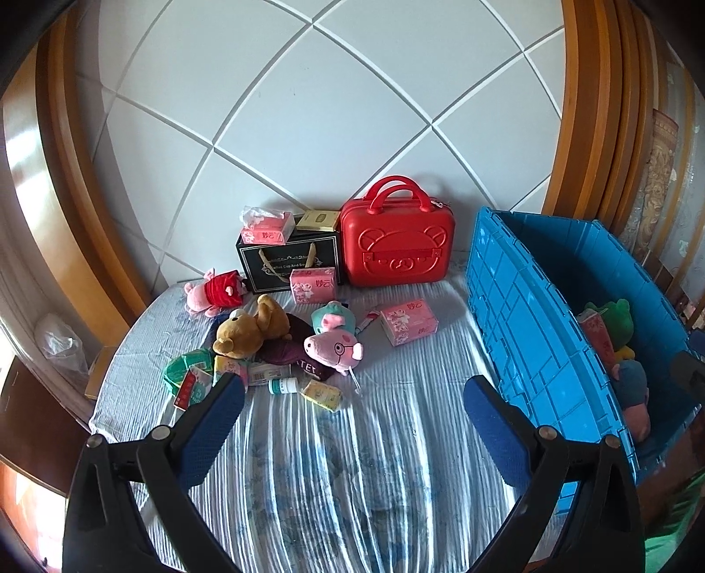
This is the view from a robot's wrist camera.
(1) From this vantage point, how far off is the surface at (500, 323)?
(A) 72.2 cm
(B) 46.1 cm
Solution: (B) 46.1 cm
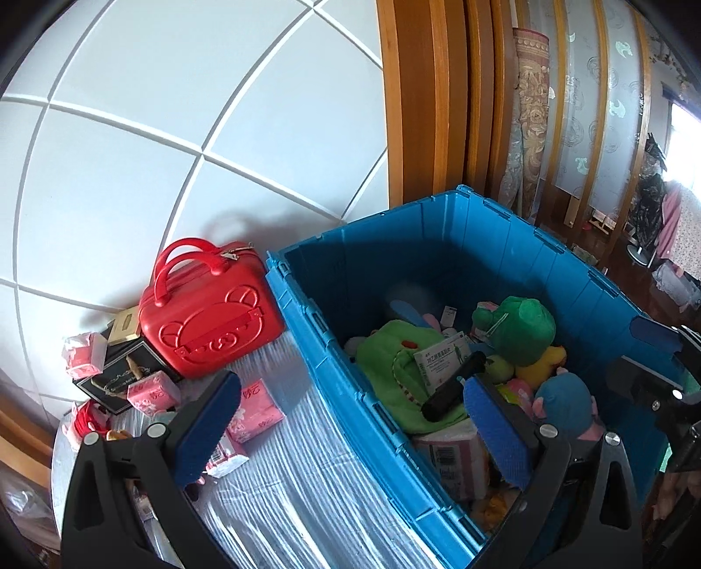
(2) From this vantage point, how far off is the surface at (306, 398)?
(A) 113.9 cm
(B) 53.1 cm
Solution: (B) 53.1 cm
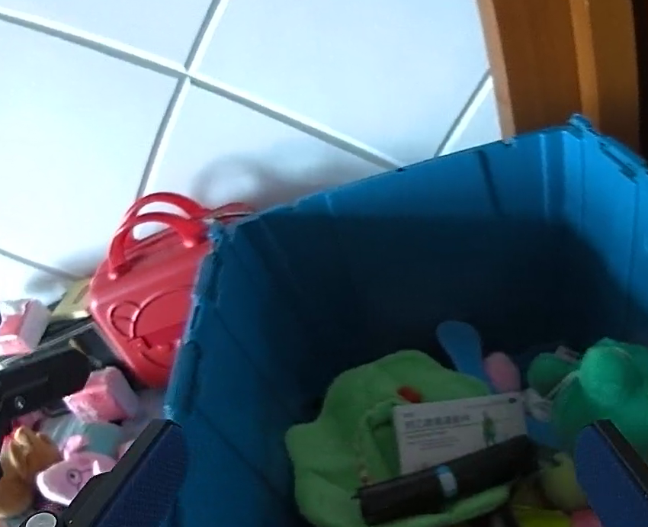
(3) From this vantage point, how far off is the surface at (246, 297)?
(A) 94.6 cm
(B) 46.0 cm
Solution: (B) 46.0 cm
